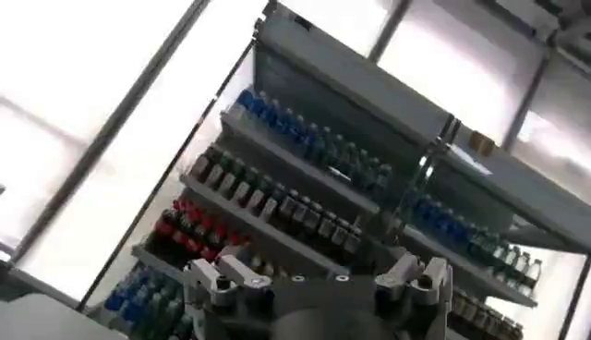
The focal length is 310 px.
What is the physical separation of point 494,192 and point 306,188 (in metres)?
0.976

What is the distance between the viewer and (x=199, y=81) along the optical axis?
6.855 ft

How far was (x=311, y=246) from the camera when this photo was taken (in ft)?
4.772

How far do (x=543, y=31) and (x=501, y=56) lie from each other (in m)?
0.646

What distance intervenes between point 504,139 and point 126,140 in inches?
114.75

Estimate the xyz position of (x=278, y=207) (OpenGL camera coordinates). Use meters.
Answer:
(-0.084, -0.157, -1.436)

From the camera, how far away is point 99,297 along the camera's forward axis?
125.6 cm

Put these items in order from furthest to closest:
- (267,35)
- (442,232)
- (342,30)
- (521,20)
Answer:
(521,20) > (342,30) > (442,232) > (267,35)

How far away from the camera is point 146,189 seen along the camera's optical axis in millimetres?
1951

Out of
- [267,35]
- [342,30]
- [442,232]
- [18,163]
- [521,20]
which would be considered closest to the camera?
[267,35]

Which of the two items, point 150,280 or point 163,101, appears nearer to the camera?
point 150,280

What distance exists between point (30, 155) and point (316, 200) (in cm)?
178.4

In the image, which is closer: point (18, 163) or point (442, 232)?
point (442, 232)

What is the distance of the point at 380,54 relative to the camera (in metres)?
2.421

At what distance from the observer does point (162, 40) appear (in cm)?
207.0

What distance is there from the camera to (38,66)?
1930 mm

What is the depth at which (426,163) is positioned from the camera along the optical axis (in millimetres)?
1503

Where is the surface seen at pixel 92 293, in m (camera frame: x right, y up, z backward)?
(-0.795, -0.465, -1.179)

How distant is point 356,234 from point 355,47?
157.4 cm

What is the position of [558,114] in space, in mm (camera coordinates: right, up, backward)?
(2301, 526, -2656)

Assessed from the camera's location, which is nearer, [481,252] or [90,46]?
[481,252]

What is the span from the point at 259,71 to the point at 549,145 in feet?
8.510

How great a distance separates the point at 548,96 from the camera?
104.74 inches
